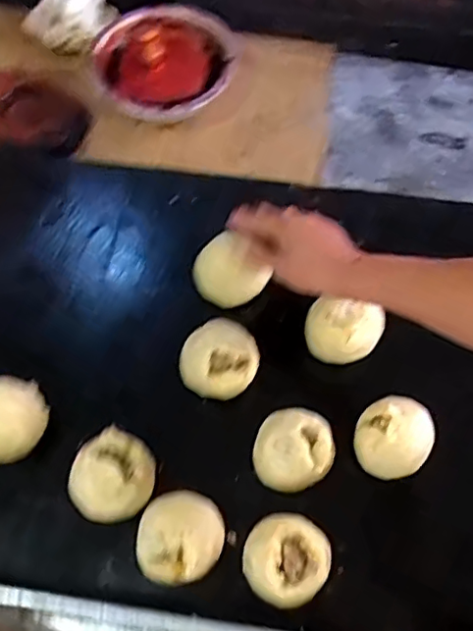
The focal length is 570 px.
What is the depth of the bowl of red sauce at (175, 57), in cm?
74.7
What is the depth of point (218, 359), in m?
0.56
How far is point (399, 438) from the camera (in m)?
0.53
